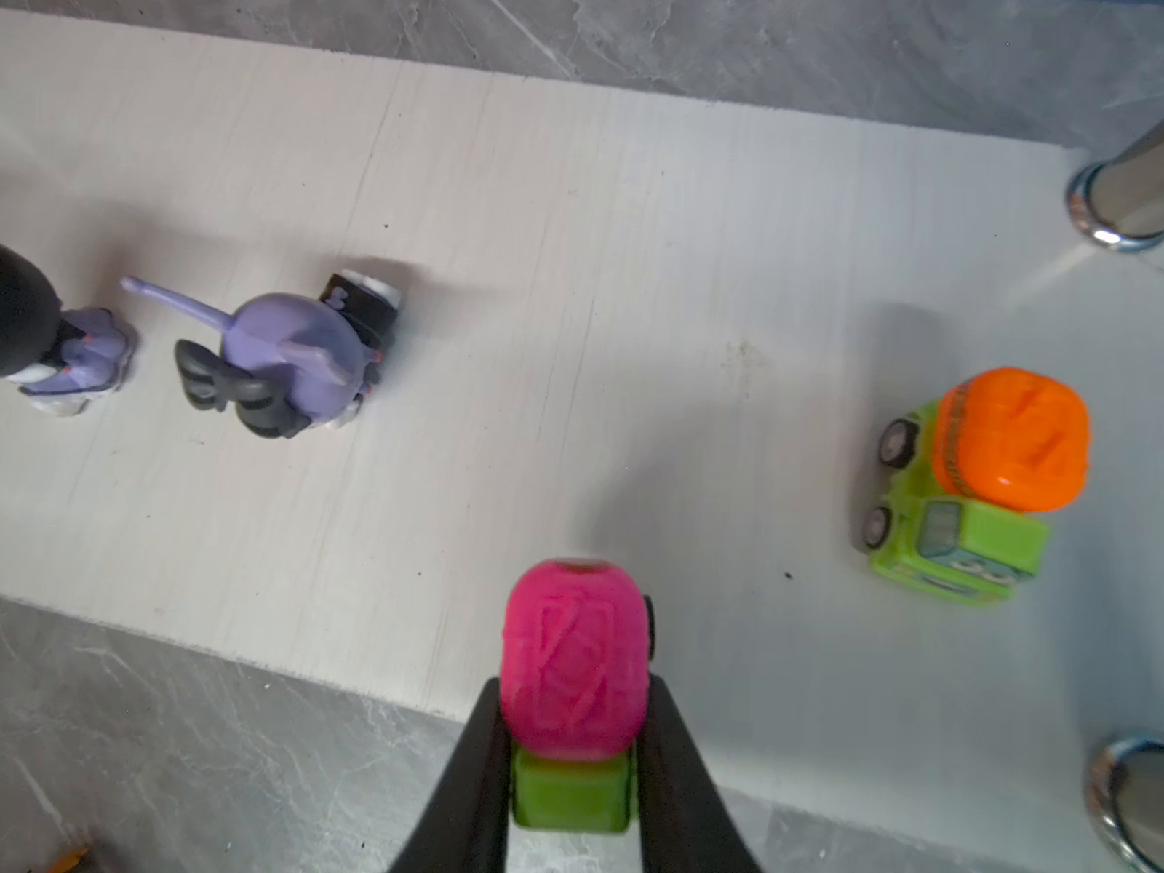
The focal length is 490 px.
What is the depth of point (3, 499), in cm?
15.3
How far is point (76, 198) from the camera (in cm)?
17.7
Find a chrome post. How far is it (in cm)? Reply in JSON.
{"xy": [1136, 189], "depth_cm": 14.3}
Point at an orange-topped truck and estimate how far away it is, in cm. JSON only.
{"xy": [986, 452], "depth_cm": 10.9}
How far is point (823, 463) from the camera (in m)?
0.14
